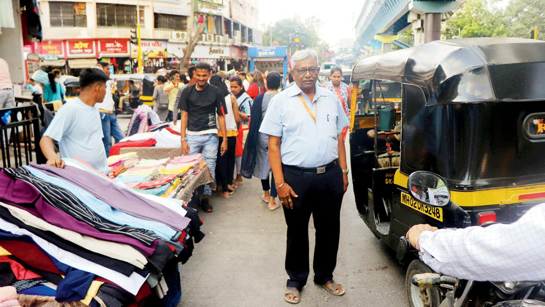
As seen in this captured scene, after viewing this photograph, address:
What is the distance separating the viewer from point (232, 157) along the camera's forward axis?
25.9 feet

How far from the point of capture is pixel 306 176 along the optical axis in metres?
3.99

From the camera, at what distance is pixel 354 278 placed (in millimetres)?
4641

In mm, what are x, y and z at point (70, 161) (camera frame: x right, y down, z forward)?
(-1570, 61, 3748)

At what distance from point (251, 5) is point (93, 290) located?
69.9 meters

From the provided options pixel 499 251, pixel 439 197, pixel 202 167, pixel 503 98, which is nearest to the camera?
pixel 499 251

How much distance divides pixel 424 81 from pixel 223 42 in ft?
160

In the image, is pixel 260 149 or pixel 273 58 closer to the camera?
pixel 260 149

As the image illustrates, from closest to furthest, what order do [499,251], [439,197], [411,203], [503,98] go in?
[499,251] → [439,197] → [503,98] → [411,203]

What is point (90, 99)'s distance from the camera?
434 centimetres

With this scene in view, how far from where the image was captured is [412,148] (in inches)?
150

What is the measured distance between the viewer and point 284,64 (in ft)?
107

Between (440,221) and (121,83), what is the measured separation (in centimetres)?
2369

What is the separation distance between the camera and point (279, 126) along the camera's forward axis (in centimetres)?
405

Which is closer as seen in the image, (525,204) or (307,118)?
(525,204)

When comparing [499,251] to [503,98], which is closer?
[499,251]

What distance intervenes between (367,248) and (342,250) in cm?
28

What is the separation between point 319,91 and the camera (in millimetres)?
4156

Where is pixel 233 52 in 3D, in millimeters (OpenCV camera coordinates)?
(-4509, -11528, 55094)

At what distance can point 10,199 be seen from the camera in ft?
9.52

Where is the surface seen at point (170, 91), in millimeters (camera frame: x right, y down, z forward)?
(-2465, -1487, 11633)

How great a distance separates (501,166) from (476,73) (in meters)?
0.66

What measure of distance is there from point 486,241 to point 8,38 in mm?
13152
